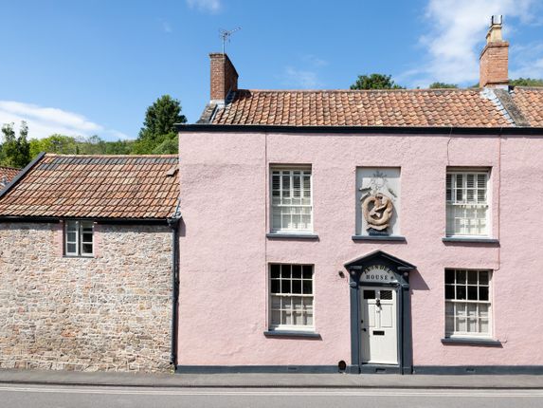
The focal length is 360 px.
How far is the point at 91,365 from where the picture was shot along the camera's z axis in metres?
11.5

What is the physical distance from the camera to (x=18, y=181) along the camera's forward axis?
13134 mm

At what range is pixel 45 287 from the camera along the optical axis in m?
11.7

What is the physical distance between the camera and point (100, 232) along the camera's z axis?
11502 mm

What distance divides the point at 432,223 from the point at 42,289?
40.8ft

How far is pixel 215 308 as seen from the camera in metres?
11.3

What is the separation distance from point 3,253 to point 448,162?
14.4 meters

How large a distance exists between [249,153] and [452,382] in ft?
29.3

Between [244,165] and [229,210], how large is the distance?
1.47 m

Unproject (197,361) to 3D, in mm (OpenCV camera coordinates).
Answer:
(-2285, 4849, 11298)

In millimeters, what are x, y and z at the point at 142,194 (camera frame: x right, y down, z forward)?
(-4294, -332, 12194)

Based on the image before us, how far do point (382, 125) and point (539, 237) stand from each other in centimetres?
577

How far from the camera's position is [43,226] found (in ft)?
38.6

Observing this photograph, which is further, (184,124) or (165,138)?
(165,138)

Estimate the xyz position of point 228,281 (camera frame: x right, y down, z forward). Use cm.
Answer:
(-132, 240, 1133)

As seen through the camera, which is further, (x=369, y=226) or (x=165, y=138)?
(x=165, y=138)

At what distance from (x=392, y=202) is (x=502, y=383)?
232 inches

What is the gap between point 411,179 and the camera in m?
11.1

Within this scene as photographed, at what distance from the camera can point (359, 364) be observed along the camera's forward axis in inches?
432

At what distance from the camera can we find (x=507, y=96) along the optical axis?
1259 cm
